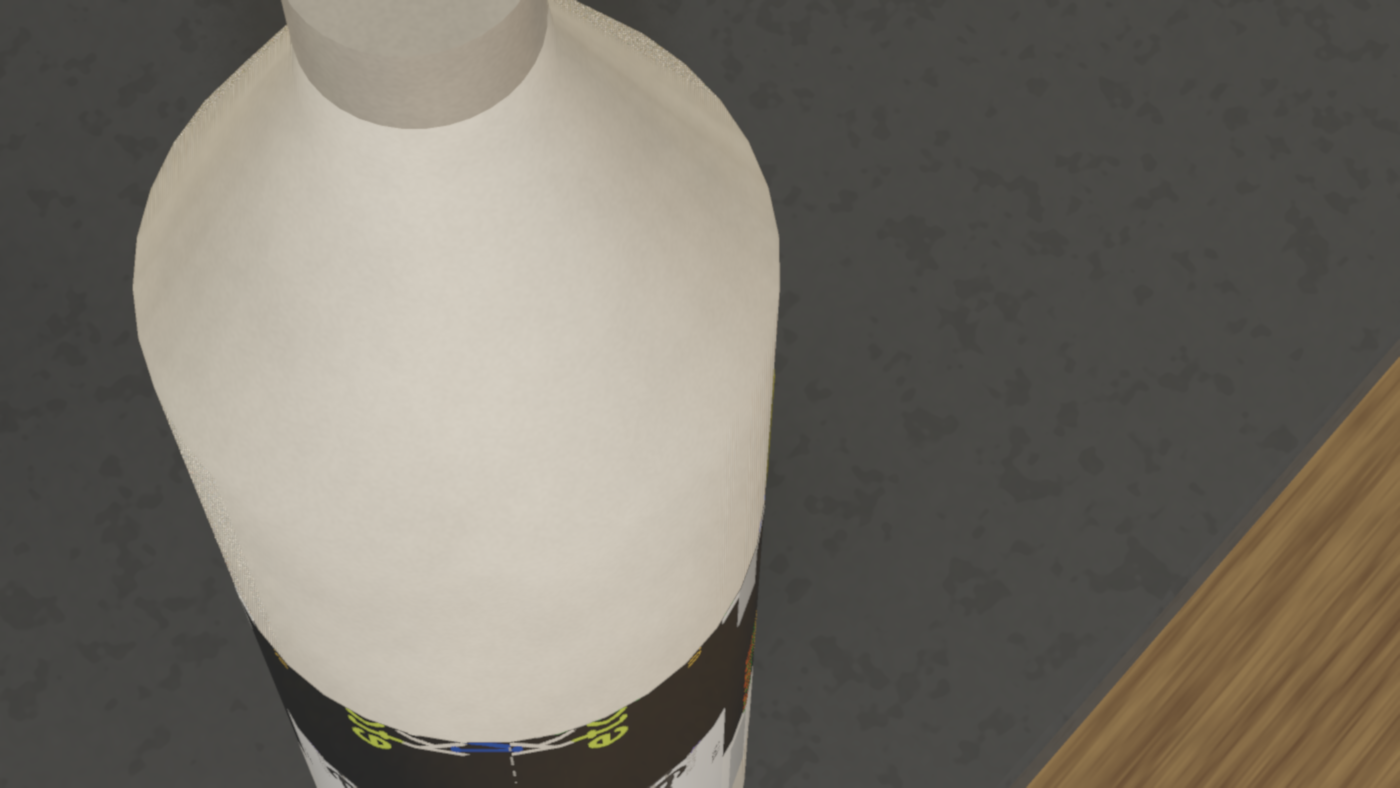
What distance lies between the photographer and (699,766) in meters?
0.505

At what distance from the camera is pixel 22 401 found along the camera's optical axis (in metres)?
0.632

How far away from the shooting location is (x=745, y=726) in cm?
54.3

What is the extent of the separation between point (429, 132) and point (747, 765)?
0.298 meters

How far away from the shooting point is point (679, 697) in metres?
0.457

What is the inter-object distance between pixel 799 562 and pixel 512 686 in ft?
0.682

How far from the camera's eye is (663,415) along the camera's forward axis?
36.7 cm

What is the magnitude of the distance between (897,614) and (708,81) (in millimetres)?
139

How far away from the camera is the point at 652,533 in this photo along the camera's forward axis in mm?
383

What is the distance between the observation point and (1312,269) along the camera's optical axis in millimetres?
647

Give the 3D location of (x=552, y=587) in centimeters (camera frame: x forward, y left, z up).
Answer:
(38.2, 2.0, -2.6)

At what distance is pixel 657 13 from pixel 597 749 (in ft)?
0.871

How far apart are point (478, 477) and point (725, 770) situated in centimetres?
18.6

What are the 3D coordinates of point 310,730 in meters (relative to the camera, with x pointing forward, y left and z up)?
(0.478, 0.066, -0.057)

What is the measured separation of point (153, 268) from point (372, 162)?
5.9 centimetres

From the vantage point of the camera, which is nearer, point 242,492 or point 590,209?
point 590,209

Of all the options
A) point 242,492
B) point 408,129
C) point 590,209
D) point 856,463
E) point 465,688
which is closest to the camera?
point 408,129

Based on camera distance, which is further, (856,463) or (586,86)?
(856,463)

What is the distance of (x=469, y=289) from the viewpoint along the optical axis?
0.342 metres

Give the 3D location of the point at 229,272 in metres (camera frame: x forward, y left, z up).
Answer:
(0.357, 0.059, 0.015)

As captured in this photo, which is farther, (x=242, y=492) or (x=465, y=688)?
(x=465, y=688)

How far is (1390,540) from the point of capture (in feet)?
4.860

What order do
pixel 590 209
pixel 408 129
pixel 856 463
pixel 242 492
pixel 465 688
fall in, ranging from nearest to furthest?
pixel 408 129, pixel 590 209, pixel 242 492, pixel 465 688, pixel 856 463
